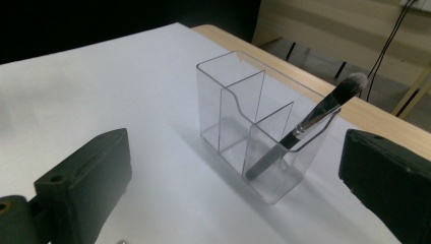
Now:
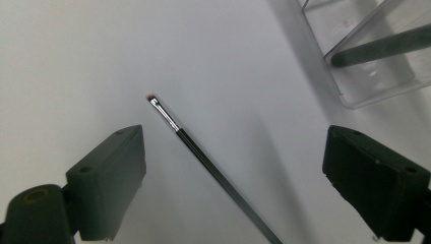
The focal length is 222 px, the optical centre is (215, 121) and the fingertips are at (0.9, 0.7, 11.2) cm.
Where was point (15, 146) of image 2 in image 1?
out of view
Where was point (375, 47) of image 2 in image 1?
[265, 159]
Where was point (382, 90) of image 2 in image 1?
[284, 183]
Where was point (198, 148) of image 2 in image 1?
out of view
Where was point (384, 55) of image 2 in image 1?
[271, 162]
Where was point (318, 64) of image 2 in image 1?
[240, 182]
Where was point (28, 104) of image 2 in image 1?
out of view
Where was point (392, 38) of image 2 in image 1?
[271, 150]
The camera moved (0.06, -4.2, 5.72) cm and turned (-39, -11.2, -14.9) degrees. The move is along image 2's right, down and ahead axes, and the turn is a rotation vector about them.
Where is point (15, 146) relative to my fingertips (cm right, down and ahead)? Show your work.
In image 1: out of view, so can't triangulate
Depth by eye ≈ 16.5 cm
Right of the camera = (x - centre x) * depth / focal length = (15 - 215) * 16.5 / 222 = -14.9 cm
Down from the camera = (y - centre y) * depth / focal length = (146 - 121) * 16.5 / 222 = 1.9 cm
Offset = (right, down, depth) - fingertips = (-14.9, 1.9, 16.5) - (0.9, 0.7, 11.2) = (-15.8, 1.2, 5.3) cm
Between the fingers? no
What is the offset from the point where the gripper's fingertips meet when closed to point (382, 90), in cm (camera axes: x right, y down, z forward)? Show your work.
In image 1: (284, 183)
Lens distortion: small
With the camera's turn undone = (284, 183) rotated by (39, 11.2, 14.9) degrees = (339, 50)
Disparity in x = 339 - 382 = -43 px
Pixels from centre = 339 - 215 = 124 px
Depth = (focal length * move right - pixels from centre * move ahead) / disparity = (222 * 0.06 - 124 * 5.72) / (-43) = (13.32 - 709.28) / (-43) = -695.96 / (-43) = 16.2 cm
Right of the camera ≈ 12.4 cm
Down from the camera ≈ -2.3 cm
Offset = (right, down, depth) - fingertips = (12.4, -2.3, 16.2) - (0.9, 0.7, 11.2) = (11.5, -3.0, 5.0) cm
Between the fingers? no
